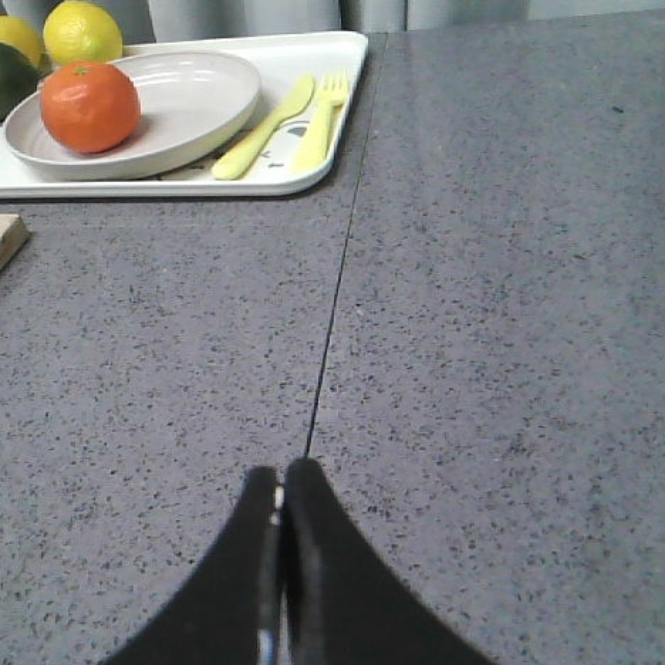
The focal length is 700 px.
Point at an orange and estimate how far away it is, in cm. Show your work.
Position in the image: (90, 100)
Edges: (41, 107), (139, 107)
Span in pixels = 139 - 41 = 98 px
Real span ~ 6.9 cm
Distance = focal length * real span / span in pixels = 700 * 6.9 / 98 = 49.3 cm
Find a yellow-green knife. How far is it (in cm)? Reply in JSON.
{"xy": [242, 155], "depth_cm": 48.6}
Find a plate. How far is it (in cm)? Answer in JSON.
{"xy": [196, 95], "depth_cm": 59.5}
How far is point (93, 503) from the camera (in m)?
0.289
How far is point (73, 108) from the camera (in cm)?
49.3
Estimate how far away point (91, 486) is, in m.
0.296
